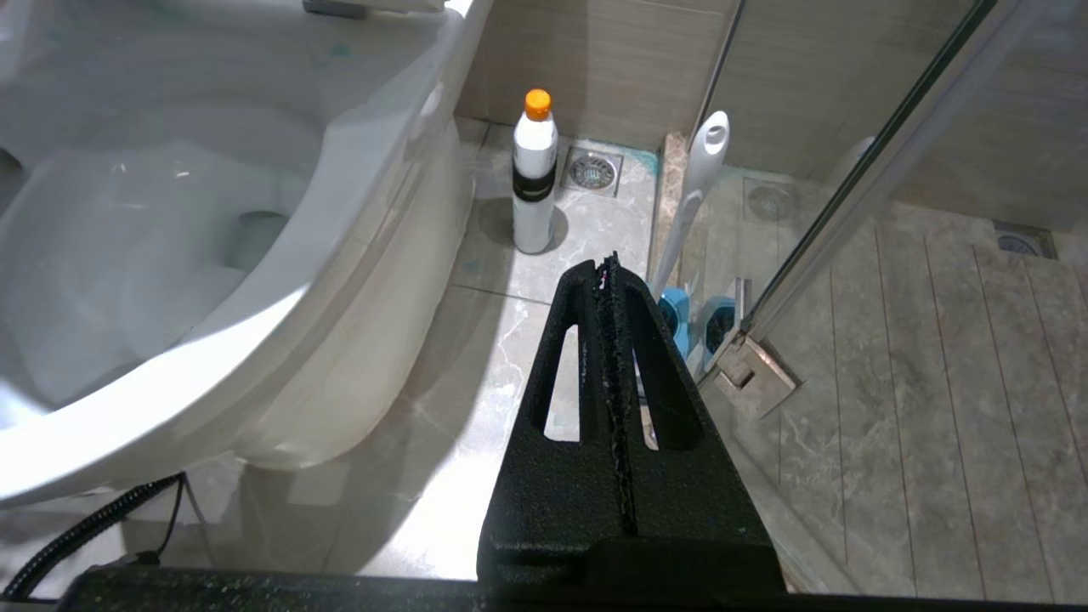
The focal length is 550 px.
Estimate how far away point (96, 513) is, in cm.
66.2
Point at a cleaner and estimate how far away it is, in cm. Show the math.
Pixel: (534, 130)
Edges: (512, 170), (555, 172)
Apparent span = sqrt((555 - 512)^2 + (172 - 170)^2) = 43 px
Real span: about 5.7 cm
Depth = focal length * real span / apparent span = 550 * 5.7 / 43 = 72.9 cm
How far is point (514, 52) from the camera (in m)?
0.857
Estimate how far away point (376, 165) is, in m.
0.432
